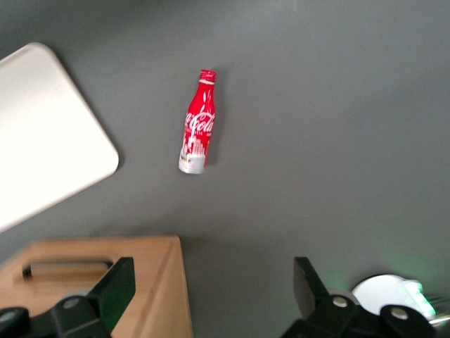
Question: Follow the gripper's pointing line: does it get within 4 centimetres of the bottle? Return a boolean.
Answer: false

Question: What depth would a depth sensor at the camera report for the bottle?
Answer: approximately 47.1 centimetres

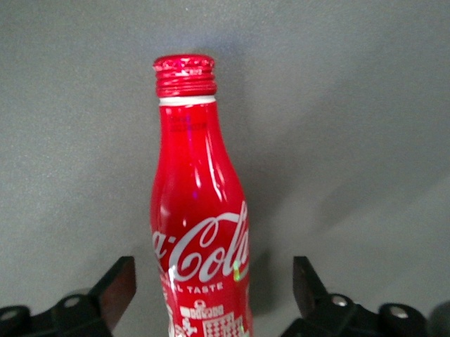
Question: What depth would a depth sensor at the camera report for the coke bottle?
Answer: approximately 11.7 centimetres

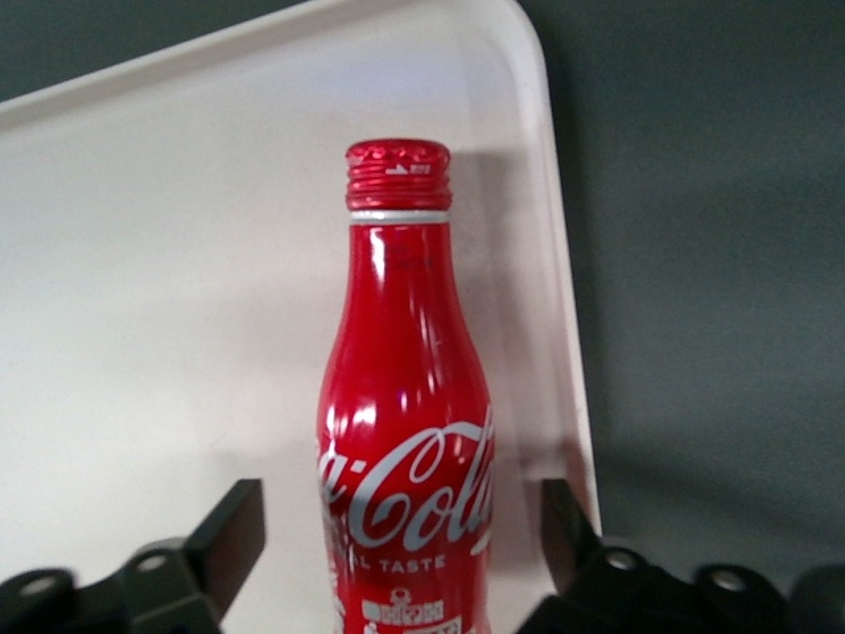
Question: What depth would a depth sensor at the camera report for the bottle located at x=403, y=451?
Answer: approximately 13.4 centimetres

